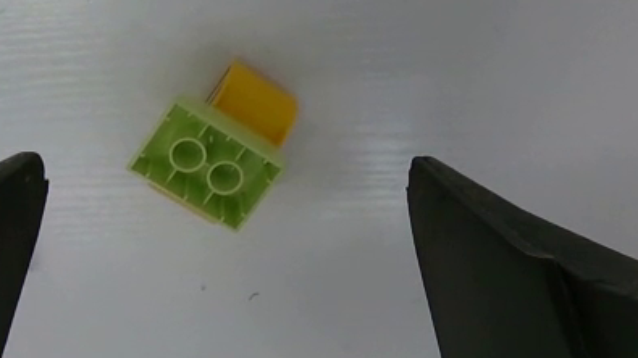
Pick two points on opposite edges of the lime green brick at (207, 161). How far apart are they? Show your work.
True size ≈ 4.5 cm
Edge pixels: (156, 128), (260, 197)
Size in pixels = √((260 − 156)² + (197 − 128)²) = 125 px
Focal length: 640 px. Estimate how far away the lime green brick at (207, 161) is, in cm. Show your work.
Distance from the camera = focal length × true size / size in pixels = 640 × 4.5 / 125 = 23.0 cm
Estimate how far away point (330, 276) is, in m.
0.288
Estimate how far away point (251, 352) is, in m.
0.297
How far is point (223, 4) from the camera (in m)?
0.249
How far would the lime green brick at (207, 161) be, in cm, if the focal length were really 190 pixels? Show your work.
Distance from the camera = focal length × true size / size in pixels = 190 × 4.5 / 125 = 6.8 cm
